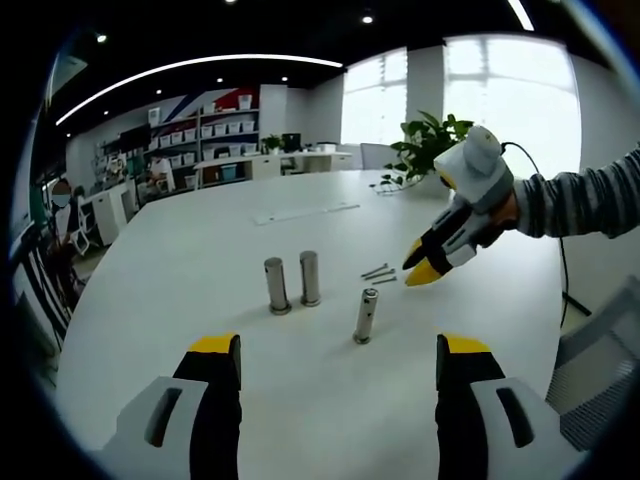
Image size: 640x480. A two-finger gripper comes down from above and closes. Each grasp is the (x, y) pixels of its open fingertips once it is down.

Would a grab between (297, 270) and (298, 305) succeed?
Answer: No

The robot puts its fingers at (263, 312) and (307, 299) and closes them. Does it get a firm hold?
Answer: No

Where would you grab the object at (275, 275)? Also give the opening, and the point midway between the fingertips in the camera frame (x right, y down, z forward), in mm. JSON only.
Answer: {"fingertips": [[260, 288], [292, 285]], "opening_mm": 35, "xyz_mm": [-62, 45, 219]}

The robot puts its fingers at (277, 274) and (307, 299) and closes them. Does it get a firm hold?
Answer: No

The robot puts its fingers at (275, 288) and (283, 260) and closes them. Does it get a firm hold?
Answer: No

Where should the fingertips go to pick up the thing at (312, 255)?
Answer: [[291, 279], [327, 278]]

